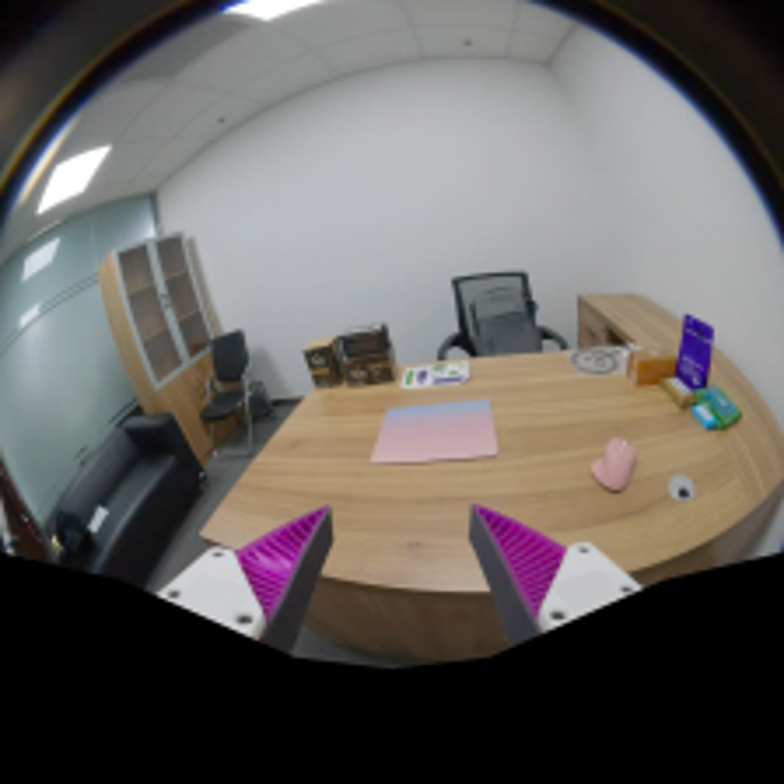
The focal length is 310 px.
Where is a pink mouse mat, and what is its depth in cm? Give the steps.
Position in the image: (435, 435)
Edges: (381, 438), (492, 428)
Span in the image = √((492 - 381)² + (438 - 428)²) = 111 px
Actual span ≈ 25.1 cm
Depth = focal length × actual span / span in the image = 310 × 25.1 / 111 = 70.1 cm
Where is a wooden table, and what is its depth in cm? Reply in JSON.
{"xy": [421, 509], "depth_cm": 48.7}
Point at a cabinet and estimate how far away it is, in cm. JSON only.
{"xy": [159, 309], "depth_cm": 175.6}
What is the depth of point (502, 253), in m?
1.718
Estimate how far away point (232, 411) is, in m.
1.994
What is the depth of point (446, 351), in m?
1.428
